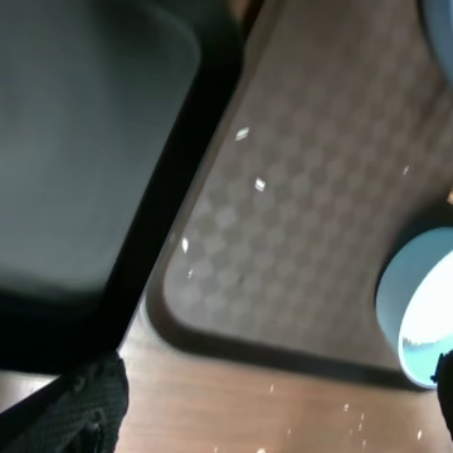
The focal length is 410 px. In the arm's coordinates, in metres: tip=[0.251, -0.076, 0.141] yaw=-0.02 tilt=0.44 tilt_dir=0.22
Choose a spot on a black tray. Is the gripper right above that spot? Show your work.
Black tray: pixel (66, 132)
Going straight down, the gripper lands at: (177, 220)
Error right in the image: about -0.043 m
Error up in the image: about 0.039 m
Image right, in the arm's axes = (cos(yaw), sin(yaw)) = (cos(-0.02), sin(-0.02)) = (1.000, -0.020)
Image up, in the arm's axes = (-sin(yaw), cos(yaw)) = (0.020, 1.000)
Move = error right * image right + error up * image up = -0.043 * (1.000, -0.020) + 0.039 * (0.020, 1.000) = (-0.042, 0.040) m
New position = tip + move = (0.251, -0.076) + (-0.042, 0.040) = (0.209, -0.036) m
Length of the move = sqrt((-0.042)^2 + 0.040^2) = 0.058 m
Lined up (within 0.02 m)? 0.058 >= 0.02, so no
